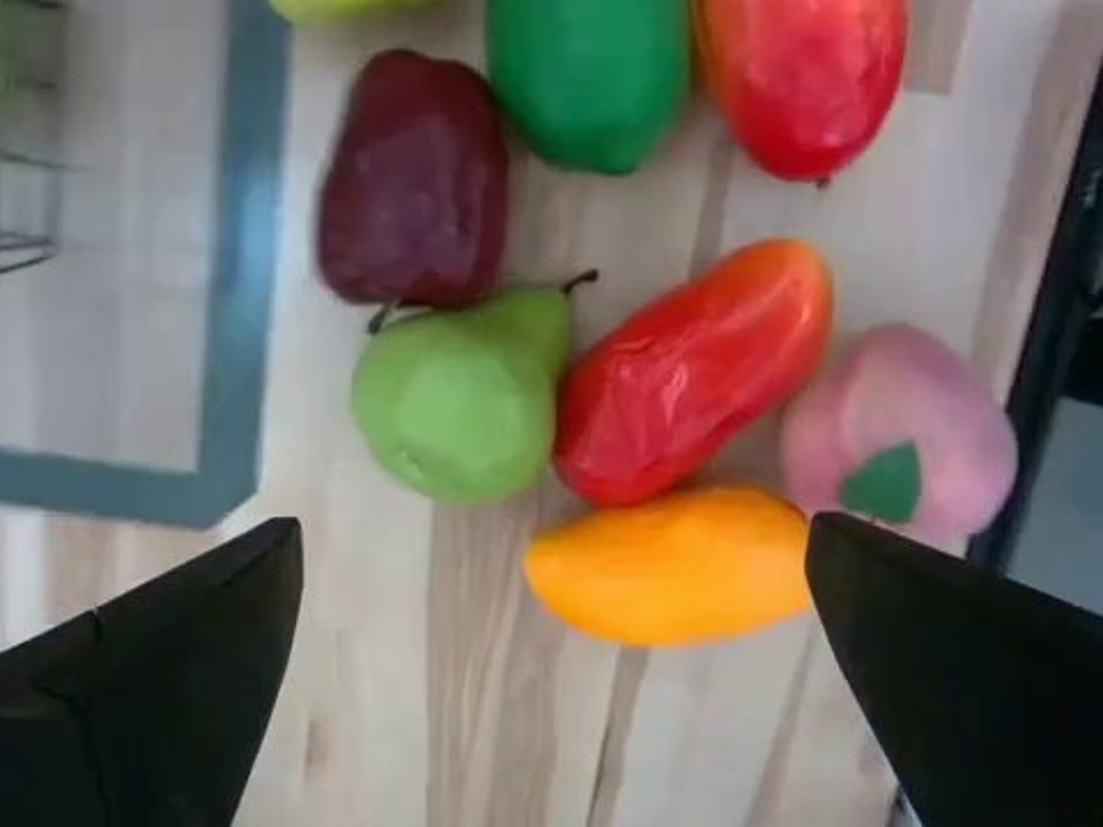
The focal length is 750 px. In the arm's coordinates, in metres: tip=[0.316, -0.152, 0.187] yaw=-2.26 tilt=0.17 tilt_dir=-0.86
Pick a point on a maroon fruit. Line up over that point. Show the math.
Maroon fruit: pixel (414, 178)
Going straight down, the gripper lands at: (507, 408)
Error right in the image ≈ -0.029 m
Error up in the image ≈ 0.072 m
Image right, in the arm's axes = (cos(yaw), sin(yaw)) = (cos(-2.26), sin(-2.26)) = (-0.636, -0.772)
Image up, in the arm's axes = (-sin(yaw), cos(yaw)) = (0.772, -0.636)
Move = error right · image right + error up · image up = -0.029 · (-0.636, -0.772) + 0.072 · (0.772, -0.636) = (0.074, -0.023) m
Goal = tip + move = (0.316, -0.152) + (0.074, -0.023) = (0.390, -0.175) m
Length of the move = √(0.074² + (-0.023)²) = 0.077 m
Lined up already (within 0.02 m)? 0.077 ≥ 0.02, so no
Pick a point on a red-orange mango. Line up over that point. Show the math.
Red-orange mango: pixel (692, 366)
Going straight down, the gripper lands at: (507, 408)
Error right in the image ≈ 0.059 m
Error up in the image ≈ 0.013 m
Image right, in the arm's axes = (cos(yaw), sin(yaw)) = (cos(-2.26), sin(-2.26)) = (-0.636, -0.772)
Image up, in the arm's axes = (-sin(yaw), cos(yaw)) = (0.772, -0.636)
Move = error right · image right + error up · image up = 0.059 · (-0.636, -0.772) + 0.013 · (0.772, -0.636) = (-0.027, -0.054) m
Goal = tip + move = (0.316, -0.152) + (-0.027, -0.054) = (0.289, -0.206) m
Length of the move = √((-0.027)² + (-0.054)²) = 0.060 m
Lined up already (within 0.02 m)? 0.060 ≥ 0.02, so no
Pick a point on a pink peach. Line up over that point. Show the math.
Pink peach: pixel (901, 433)
Going straight down, the gripper lands at: (507, 408)
Error right in the image ≈ 0.126 m
Error up in the image ≈ -0.008 m
Image right, in the arm's axes = (cos(yaw), sin(yaw)) = (cos(-2.26), sin(-2.26)) = (-0.636, -0.772)
Image up, in the arm's axes = (-sin(yaw), cos(yaw)) = (0.772, -0.636)
Move = error right · image right + error up · image up = 0.126 · (-0.636, -0.772) + (-0.008) · (0.772, -0.636) = (-0.086, -0.092) m
Goal = tip + move = (0.316, -0.152) + (-0.086, -0.092) = (0.230, -0.244) m
Length of the move = √((-0.086)² + (-0.092)²) = 0.126 m
Lined up already (within 0.02 m)? 0.126 ≥ 0.02, so no
